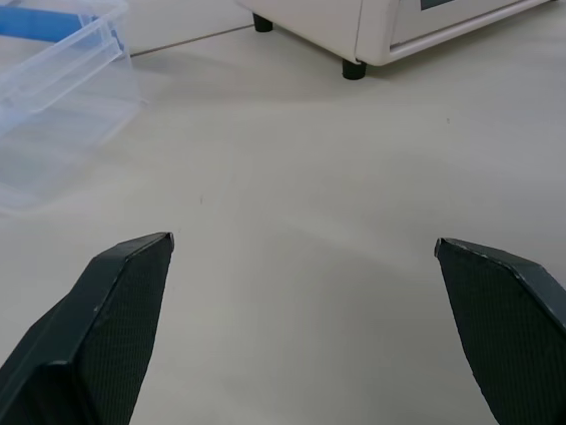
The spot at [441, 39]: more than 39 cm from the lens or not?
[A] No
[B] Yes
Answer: [A] No
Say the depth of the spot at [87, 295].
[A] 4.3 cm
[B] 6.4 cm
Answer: [B] 6.4 cm
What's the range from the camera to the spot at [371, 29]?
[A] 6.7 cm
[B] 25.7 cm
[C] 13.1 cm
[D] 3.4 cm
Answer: [B] 25.7 cm
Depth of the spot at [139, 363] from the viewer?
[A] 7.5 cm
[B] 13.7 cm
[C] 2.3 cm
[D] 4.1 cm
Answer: [A] 7.5 cm
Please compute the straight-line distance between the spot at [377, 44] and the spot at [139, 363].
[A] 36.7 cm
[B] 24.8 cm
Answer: [B] 24.8 cm
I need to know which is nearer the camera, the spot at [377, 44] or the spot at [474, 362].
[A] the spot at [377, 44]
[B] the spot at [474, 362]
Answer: [B] the spot at [474, 362]
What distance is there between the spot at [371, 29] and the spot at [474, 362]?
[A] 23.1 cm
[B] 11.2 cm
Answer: [A] 23.1 cm
